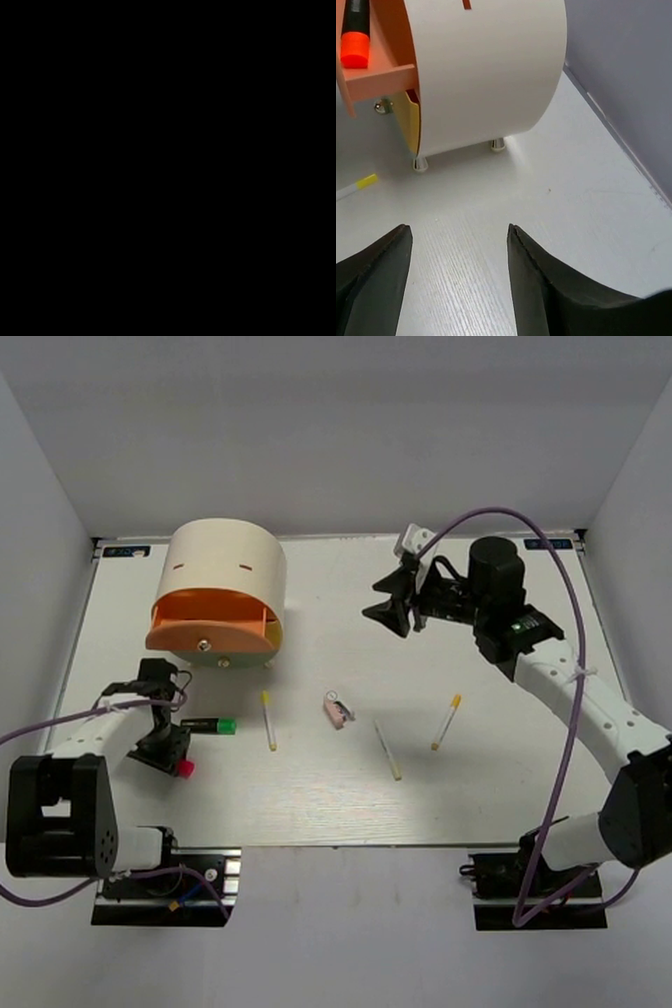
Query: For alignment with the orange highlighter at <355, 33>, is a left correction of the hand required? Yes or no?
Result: Yes.
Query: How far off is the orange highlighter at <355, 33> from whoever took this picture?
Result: About 31.1 cm.
